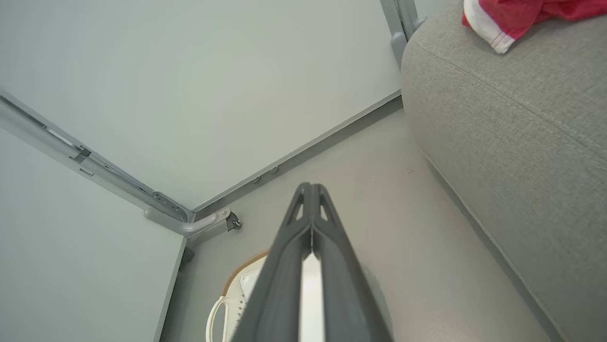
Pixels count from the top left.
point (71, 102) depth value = 0.632 m
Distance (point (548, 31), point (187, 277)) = 1.062 m
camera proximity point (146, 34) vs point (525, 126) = Point (525, 126)
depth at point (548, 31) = 0.201 m
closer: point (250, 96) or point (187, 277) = Point (250, 96)
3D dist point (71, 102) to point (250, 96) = 0.505 m
